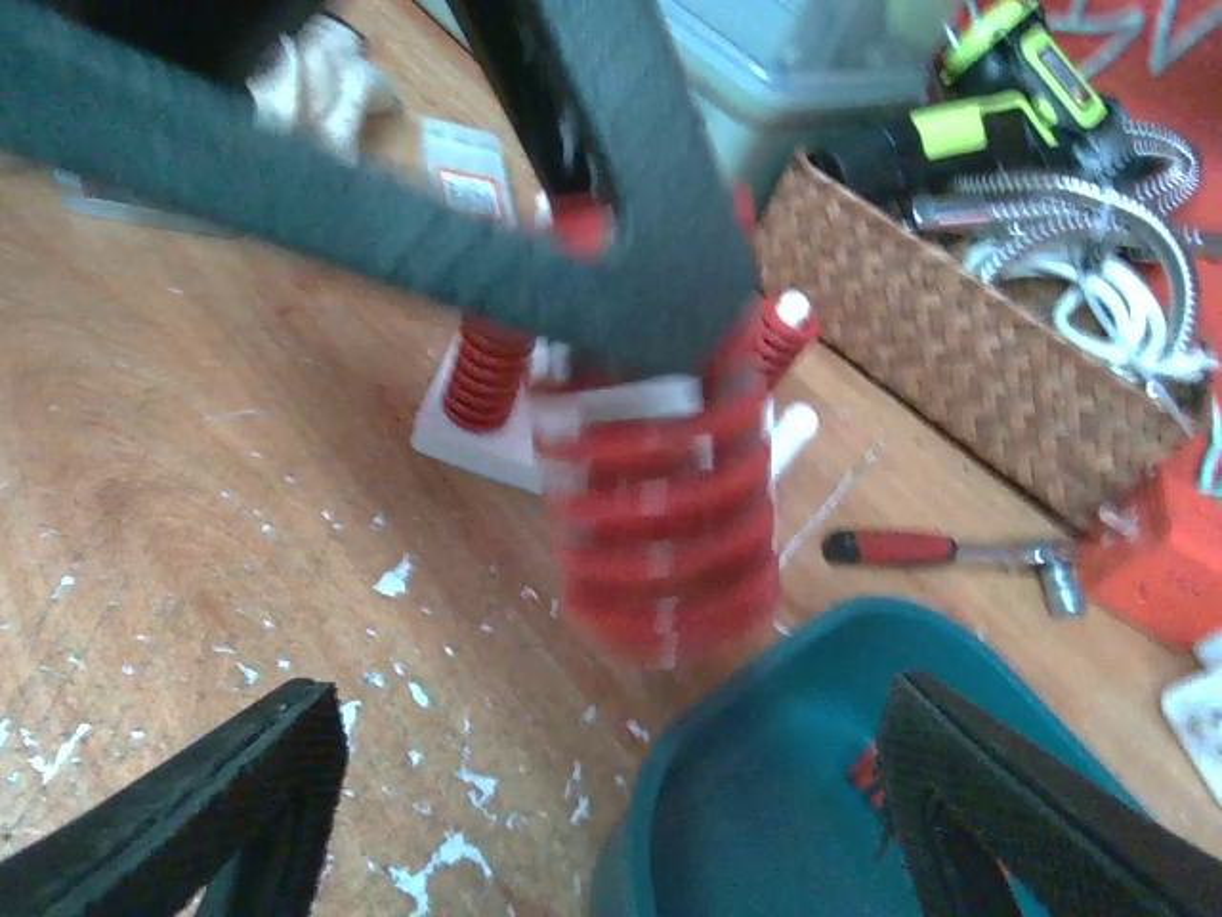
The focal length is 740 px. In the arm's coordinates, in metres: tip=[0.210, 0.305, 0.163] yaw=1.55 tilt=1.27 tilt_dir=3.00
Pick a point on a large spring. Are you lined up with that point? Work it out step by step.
Large spring: at (669, 516)
Where the gripper would land, going straight down: (611, 710)
Gap right in the picture ≈ -0.006 m (measured in the arm's xy plane; from this camera angle, the point appears right of the landing spot)
Gap up in the picture ≈ 0.005 m
Picture right, in the arm's axes = (cos(yaw), sin(yaw)) = (cos(1.55), sin(1.55)) = (0.021, 1.000)
Picture up, in the arm's axes = (-sin(yaw), cos(yaw)) = (-1.000, 0.021)
Move = gap right × picture right + gap up × picture up = -0.006 × (0.021, 1.000) + 0.005 × (-1.000, 0.021) = (-0.005, -0.006) m
Target = tip + move = (0.210, 0.305) + (-0.005, -0.006) = (0.205, 0.299) m
Distance to move = √((-0.005)² + (-0.006)²) = 0.008 m
Lined up (within 0.02 m)? 0.008 < 0.02, so yes
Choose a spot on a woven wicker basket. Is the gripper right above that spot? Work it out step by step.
Woven wicker basket: at (955, 325)
Where the gripper would land, going straight down: (611, 710)
Gap right in the picture ≈ 0.230 m
Gap up in the picture ≈ 0.296 m
Picture right, in the arm's axes = (cos(yaw), sin(yaw)) = (cos(1.55), sin(1.55)) = (0.021, 1.000)
Picture up, in the arm's axes = (-sin(yaw), cos(yaw)) = (-1.000, 0.021)
Move = gap right × picture right + gap up × picture up = 0.230 × (0.021, 1.000) + 0.296 × (-1.000, 0.021) = (-0.291, 0.236) m
Target = tip + move = (0.210, 0.305) + (-0.291, 0.236) = (-0.081, 0.541) m
Distance to move = √((-0.291)² + 0.236²) = 0.375 m
Lined up (within 0.02 m)? 0.375 ≥ 0.02, so no
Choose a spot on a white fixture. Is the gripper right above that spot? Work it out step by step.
White fixture: at (478, 444)
Where the gripper would land, going straight down: (611, 710)
Gap right in the picture ≈ -0.011 m
Gap up in the picture ≈ 0.170 m
Picture right, in the arm's axes = (cos(yaw), sin(yaw)) = (cos(1.55), sin(1.55)) = (0.021, 1.000)
Picture up, in the arm's axes = (-sin(yaw), cos(yaw)) = (-1.000, 0.021)
Move = gap right × picture right + gap up × picture up = -0.011 × (0.021, 1.000) + 0.170 × (-1.000, 0.021) = (-0.170, -0.007) m
Target = tip + move = (0.210, 0.305) + (-0.170, -0.007) = (0.040, 0.298) m
Distance to move = √((-0.170)² + (-0.007)²) = 0.170 m
Lined up (within 0.02 m)? 0.170 ≥ 0.02, so no
